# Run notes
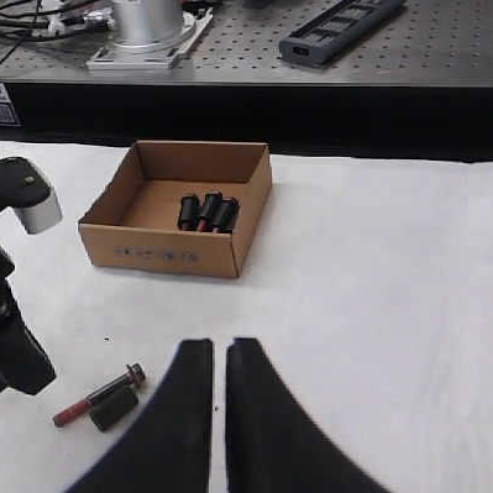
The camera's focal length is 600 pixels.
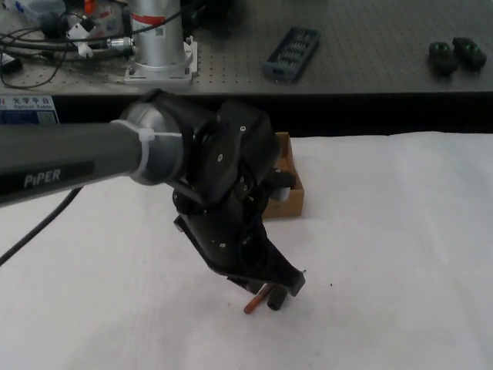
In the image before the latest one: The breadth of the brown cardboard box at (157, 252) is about 160 mm.
